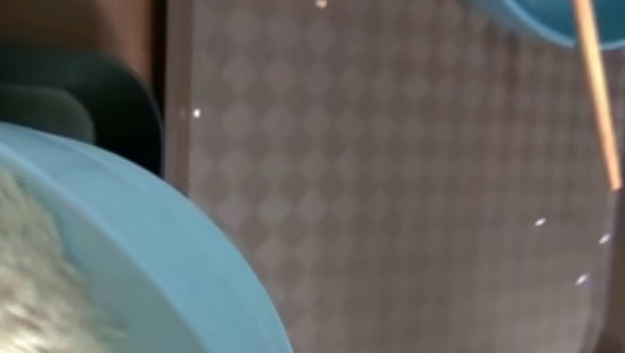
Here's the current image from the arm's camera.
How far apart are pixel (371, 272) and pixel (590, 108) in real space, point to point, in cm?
~16.9 centimeters.
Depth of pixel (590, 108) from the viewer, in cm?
~36.7 centimeters.
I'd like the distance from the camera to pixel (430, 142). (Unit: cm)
~30.4 centimeters.
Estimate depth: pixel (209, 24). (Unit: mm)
~239 millimeters.
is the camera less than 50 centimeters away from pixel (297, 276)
Yes.
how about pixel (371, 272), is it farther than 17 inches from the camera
No.
